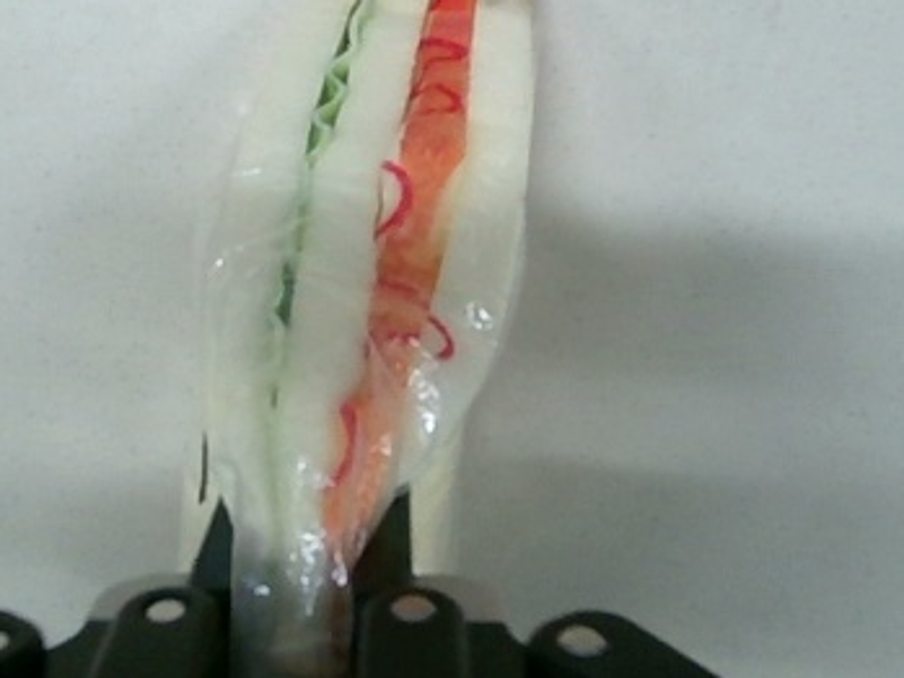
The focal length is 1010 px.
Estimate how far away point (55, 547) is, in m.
0.231
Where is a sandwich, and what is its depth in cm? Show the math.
Position in the image: (366, 254)
Opposite edges: (206, 380), (478, 398)
Size in the image = √((478 − 206)² + (398 − 380)²) = 273 px
Real size ≈ 3.9 cm
Depth = focal length × real size ÷ size in the image = 1010 × 3.9 ÷ 273 = 14.4 cm
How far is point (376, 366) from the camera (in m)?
0.143
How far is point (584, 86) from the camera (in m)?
0.213
